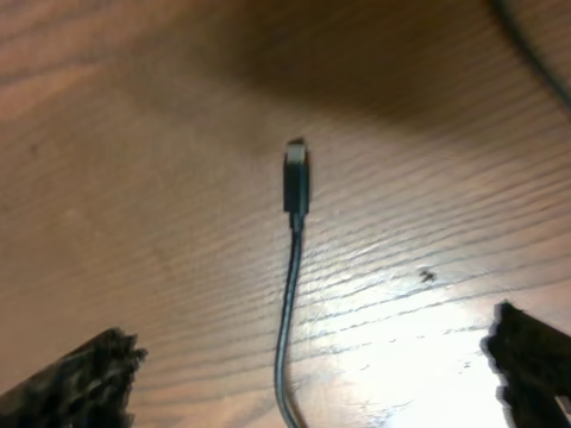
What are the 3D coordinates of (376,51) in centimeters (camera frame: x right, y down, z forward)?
(3.7, -6.5, 15.3)

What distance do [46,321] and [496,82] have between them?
0.834 feet

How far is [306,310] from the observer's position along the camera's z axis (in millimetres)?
186

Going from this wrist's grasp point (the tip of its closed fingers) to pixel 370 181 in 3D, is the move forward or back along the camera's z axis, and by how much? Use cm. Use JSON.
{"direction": "forward", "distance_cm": 7.1}

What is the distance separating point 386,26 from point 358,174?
59 millimetres

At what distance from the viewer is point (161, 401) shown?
0.714ft

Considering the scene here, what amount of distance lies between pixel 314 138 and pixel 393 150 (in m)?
0.034

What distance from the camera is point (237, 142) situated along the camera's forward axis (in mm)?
173

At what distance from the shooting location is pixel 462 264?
16.6cm

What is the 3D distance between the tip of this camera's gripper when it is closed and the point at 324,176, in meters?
0.091

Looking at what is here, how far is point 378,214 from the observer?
0.552ft

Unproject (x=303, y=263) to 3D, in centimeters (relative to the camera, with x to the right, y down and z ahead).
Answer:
(0.9, 2.3, 18.1)

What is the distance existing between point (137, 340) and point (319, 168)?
0.448ft

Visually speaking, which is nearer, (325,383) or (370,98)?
(370,98)

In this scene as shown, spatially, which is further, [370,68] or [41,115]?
[41,115]

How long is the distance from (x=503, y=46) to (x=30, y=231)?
23.9cm

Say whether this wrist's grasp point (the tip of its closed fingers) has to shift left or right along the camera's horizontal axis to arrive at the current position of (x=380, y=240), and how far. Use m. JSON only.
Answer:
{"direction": "right", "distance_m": 0.039}

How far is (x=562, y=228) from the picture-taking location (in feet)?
0.507

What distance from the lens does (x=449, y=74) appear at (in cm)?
15.0

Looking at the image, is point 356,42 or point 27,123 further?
point 27,123

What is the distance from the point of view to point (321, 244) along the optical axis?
0.580 feet

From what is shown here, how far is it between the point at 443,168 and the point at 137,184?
140 millimetres

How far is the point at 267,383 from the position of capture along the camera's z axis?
0.201 metres

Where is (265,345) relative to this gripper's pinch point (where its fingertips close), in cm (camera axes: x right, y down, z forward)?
(-1.2, 3.2, 10.0)

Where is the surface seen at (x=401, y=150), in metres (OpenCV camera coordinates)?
(0.049, -0.027, 0.160)
